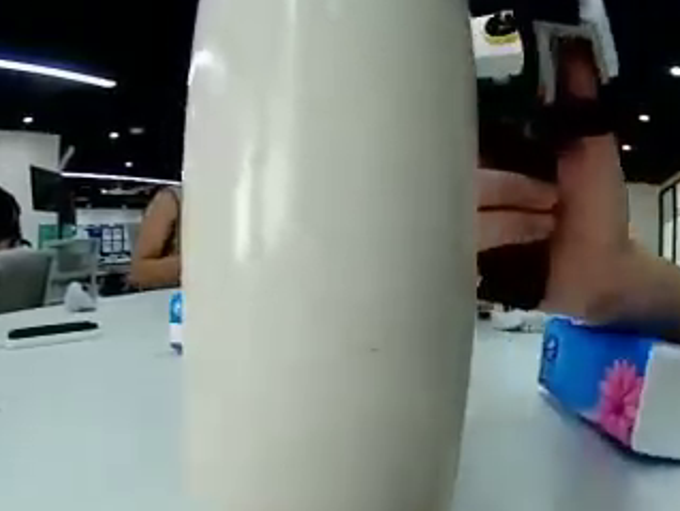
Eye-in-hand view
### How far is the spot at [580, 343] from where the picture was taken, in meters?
Roughly 0.234m.

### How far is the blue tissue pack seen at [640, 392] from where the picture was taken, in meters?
Roughly 0.172m.

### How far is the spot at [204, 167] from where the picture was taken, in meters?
Roughly 0.082m.

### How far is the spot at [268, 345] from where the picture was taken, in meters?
Roughly 0.074m.

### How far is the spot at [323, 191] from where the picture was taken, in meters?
Roughly 0.074m.

